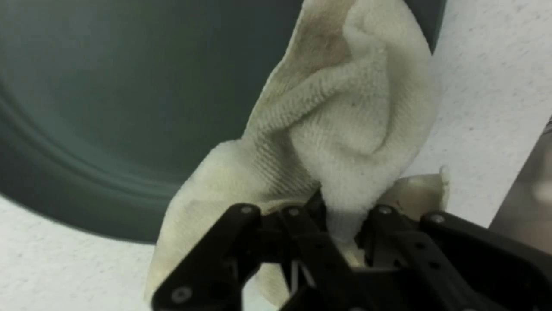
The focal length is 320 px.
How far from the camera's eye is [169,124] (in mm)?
192

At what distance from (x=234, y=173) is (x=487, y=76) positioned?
0.191m

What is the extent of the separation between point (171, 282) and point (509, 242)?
0.109 metres

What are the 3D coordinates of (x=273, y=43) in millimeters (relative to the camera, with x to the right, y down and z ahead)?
(-2, -63, 178)

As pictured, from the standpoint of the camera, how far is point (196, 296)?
0.275ft

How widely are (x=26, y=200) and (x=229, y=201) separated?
135 mm

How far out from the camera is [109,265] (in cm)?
25.2

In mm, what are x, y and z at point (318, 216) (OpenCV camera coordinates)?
(16, 24, 127)

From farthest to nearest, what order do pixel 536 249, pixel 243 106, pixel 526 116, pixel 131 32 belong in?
pixel 526 116 > pixel 243 106 > pixel 131 32 > pixel 536 249

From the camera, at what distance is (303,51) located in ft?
0.452

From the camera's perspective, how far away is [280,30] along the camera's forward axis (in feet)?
0.574

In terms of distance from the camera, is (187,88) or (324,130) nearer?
(324,130)

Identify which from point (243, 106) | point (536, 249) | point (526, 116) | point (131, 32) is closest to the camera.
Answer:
point (536, 249)

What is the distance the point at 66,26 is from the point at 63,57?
0.052 ft

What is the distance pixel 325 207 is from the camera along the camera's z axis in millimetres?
136

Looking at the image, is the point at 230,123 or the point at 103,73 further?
the point at 230,123

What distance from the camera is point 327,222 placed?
120 millimetres

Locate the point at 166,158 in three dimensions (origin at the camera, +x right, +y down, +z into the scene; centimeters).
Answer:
(-7.1, 0.1, 20.3)

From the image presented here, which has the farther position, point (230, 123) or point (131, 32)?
point (230, 123)

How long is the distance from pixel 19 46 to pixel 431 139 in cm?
26.2

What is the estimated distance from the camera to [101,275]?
10.09 inches

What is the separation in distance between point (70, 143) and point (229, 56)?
0.355ft

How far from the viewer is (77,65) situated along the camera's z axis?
0.168 meters
